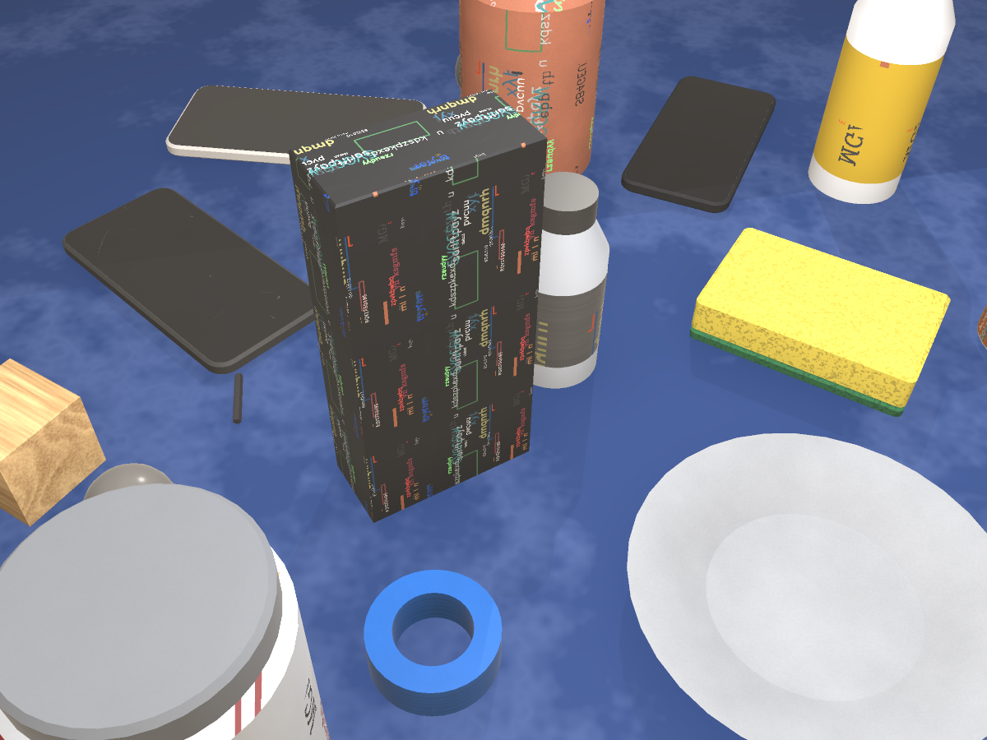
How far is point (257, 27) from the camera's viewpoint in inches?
30.36

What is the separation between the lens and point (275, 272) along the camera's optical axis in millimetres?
558

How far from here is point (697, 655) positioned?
0.394 m

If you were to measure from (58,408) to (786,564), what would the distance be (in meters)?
0.321

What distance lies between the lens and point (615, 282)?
56.9 cm

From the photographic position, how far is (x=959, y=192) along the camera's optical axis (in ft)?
2.074

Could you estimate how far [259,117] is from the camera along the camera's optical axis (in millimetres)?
668

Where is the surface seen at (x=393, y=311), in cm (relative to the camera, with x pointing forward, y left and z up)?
(37.2, 3.7, 2.2)

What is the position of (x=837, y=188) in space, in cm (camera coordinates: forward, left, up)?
(62.1, -21.1, 11.1)

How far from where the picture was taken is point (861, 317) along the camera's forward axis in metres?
0.510

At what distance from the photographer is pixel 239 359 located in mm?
513

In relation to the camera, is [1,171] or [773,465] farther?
[1,171]

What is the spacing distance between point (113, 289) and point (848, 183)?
0.433 meters

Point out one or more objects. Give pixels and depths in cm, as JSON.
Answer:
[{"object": "bottle", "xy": [569, 282], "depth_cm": 46.1}]

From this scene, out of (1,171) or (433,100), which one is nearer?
(1,171)

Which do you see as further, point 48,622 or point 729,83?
point 729,83

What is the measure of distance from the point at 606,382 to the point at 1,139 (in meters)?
0.436

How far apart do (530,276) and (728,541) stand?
0.486 feet
